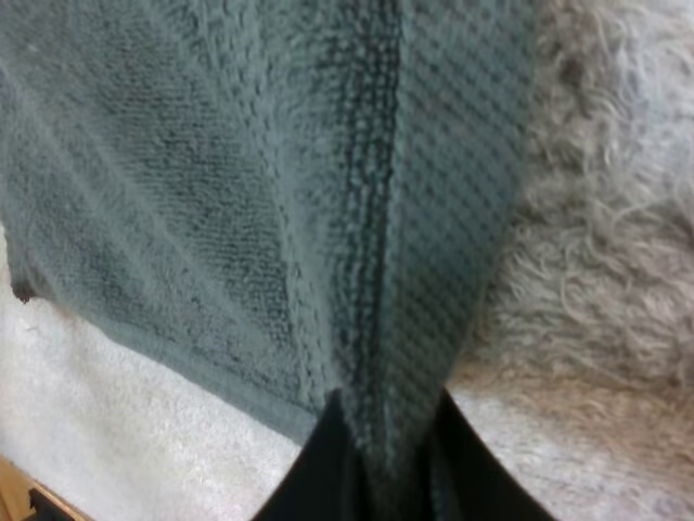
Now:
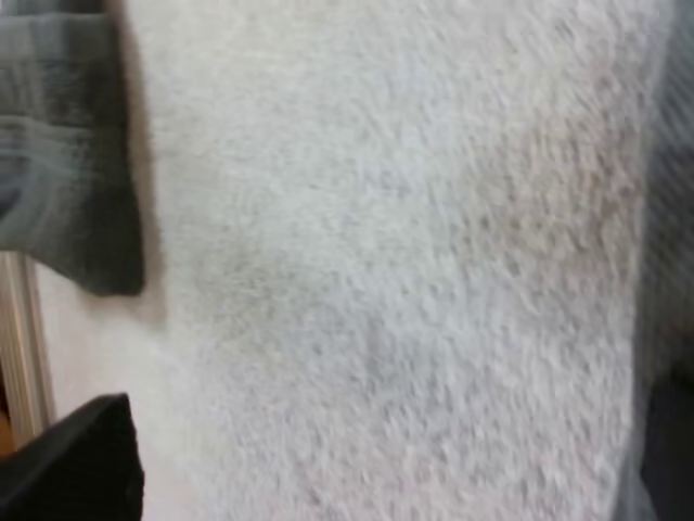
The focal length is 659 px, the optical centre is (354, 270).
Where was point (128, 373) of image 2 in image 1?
out of view
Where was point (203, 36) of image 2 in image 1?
out of view
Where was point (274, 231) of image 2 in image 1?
out of view
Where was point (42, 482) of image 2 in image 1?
on the gripper
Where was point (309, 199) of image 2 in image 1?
out of view
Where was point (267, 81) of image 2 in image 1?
out of view
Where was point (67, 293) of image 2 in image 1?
out of view
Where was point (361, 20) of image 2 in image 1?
out of view
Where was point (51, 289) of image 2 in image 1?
out of view
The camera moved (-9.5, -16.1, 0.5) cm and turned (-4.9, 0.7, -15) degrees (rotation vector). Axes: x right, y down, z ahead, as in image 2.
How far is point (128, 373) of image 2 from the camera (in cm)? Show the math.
Same point in image 1: out of view, so can't triangulate
Estimated depth ~ 36.9 cm
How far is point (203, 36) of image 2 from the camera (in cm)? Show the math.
Same point in image 1: out of view, so can't triangulate
Estimated depth ~ 23.5 cm
